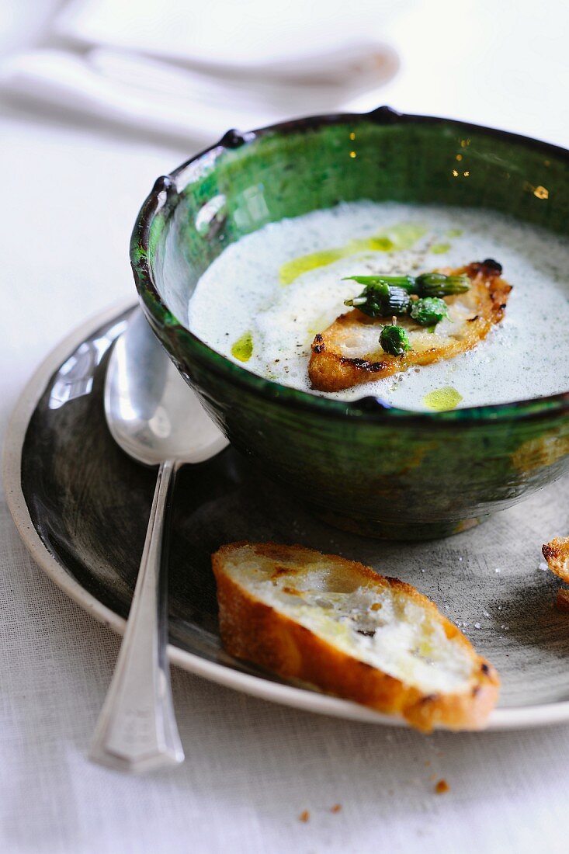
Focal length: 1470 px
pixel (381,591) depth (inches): 17.5
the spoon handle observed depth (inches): 16.1
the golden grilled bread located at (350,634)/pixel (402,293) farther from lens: pixel (402,293)
